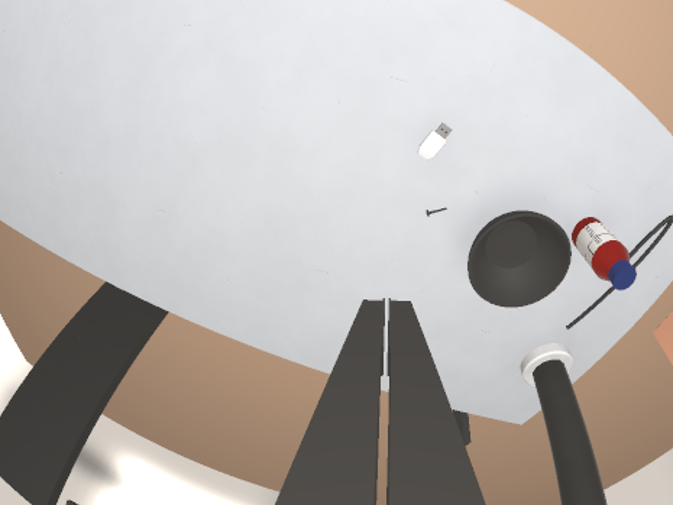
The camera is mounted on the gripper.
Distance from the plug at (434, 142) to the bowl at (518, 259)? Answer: 7.0 in
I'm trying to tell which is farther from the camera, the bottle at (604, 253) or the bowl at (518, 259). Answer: The bowl
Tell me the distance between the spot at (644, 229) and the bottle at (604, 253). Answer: 5.2 in
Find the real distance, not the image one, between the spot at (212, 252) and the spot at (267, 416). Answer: 89.7 in
